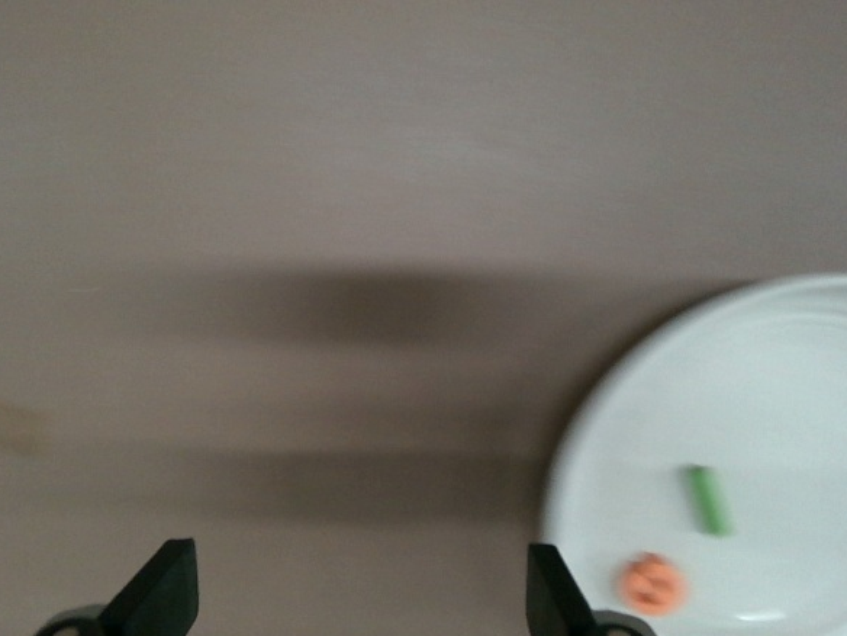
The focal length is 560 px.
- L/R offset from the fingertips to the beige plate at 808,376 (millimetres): right 176
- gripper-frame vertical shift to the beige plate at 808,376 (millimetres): up 42
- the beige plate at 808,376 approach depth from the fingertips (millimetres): 66
